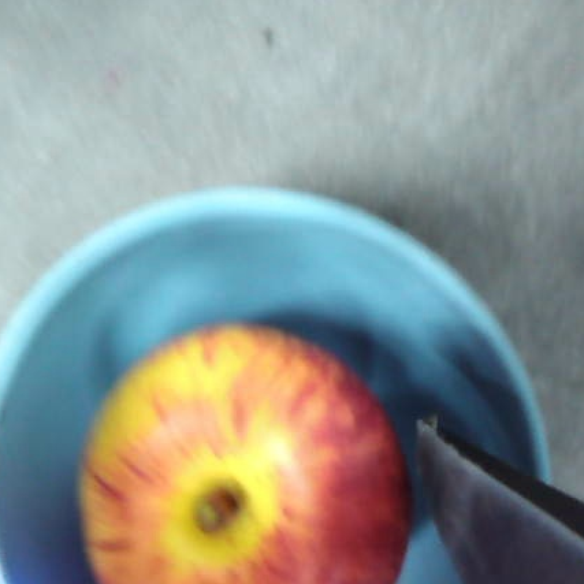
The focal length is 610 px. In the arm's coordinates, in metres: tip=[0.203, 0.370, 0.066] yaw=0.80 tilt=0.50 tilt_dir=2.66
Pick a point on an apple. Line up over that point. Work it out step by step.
Apple: at (245, 494)
Going straight down, the gripper lands at: (214, 440)
Error right in the image ~ 0.008 m
Error up in the image ~ -0.009 m
Image right, in the arm's axes = (cos(yaw), sin(yaw)) = (cos(0.80), sin(0.80)) = (0.697, 0.717)
Image up, in the arm's axes = (-sin(yaw), cos(yaw)) = (-0.717, 0.697)
Move = error right * image right + error up * image up = 0.008 * (0.697, 0.717) + (-0.009) * (-0.717, 0.697) = (0.012, -0.001) m
New position = tip + move = (0.203, 0.370) + (0.012, -0.001) = (0.215, 0.369) m
Distance to move = sqrt(0.012**2 + (-0.001)**2) = 0.012 m
Lined up to begin with (within 0.02 m)? 0.012 < 0.02, so yes
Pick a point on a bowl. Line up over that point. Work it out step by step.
Bowl: at (74, 316)
Going straight down, the gripper lands at: (214, 440)
Error right in the image ~ -0.034 m
Error up in the image ~ 0.028 m
Image right, in the arm's axes = (cos(yaw), sin(yaw)) = (cos(0.80), sin(0.80)) = (0.697, 0.717)
Image up, in the arm's axes = (-sin(yaw), cos(yaw)) = (-0.717, 0.697)
Move = error right * image right + error up * image up = -0.034 * (0.697, 0.717) + 0.028 * (-0.717, 0.697) = (-0.044, -0.005) m
New position = tip + move = (0.203, 0.370) + (-0.044, -0.005) = (0.159, 0.365) m
Distance to move = sqrt((-0.044)**2 + (-0.005)**2) = 0.044 m
Lined up to begin with (within 0.02 m)? 0.044 >= 0.02, so no
